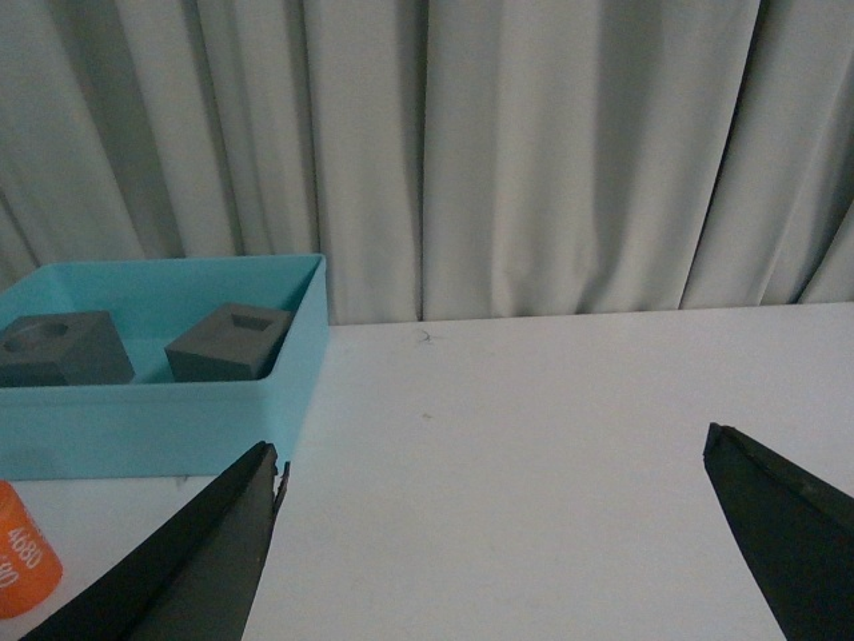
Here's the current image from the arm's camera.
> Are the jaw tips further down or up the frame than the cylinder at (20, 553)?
up
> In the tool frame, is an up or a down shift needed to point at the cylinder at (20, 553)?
down
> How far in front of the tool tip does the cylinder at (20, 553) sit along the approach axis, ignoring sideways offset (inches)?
about 5.5 in
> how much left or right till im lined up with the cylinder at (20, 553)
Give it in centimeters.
left by 26.6 cm
